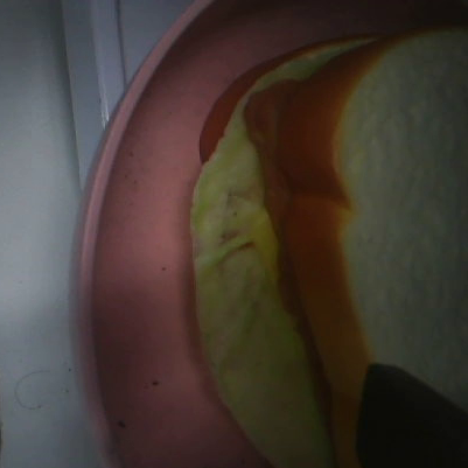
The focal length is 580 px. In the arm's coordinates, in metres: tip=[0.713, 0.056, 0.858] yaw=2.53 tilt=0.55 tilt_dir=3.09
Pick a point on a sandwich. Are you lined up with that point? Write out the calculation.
Sandwich: pixel (414, 210)
Going straight down, the gripper lands at: (99, 357)
Gap right in the image ~ 0.078 m
Gap up in the image ~ 0.041 m
Image right, in the arm's axes = (cos(yaw), sin(yaw)) = (cos(2.53), sin(2.53)) = (-0.819, 0.574)
Image up, in the arm's axes = (-sin(yaw), cos(yaw)) = (-0.574, -0.819)
Move = gap right * image right + gap up * image up = 0.078 * (-0.819, 0.574) + 0.041 * (-0.574, -0.819) = (-0.087, 0.011) m
Goal = tip + move = (0.713, 0.056) + (-0.087, 0.011) = (0.626, 0.067) m
Length of the move = sqrt((-0.087)**2 + 0.011**2) = 0.088 m
Lined up (within 0.02 m)? 0.088 >= 0.02, so no
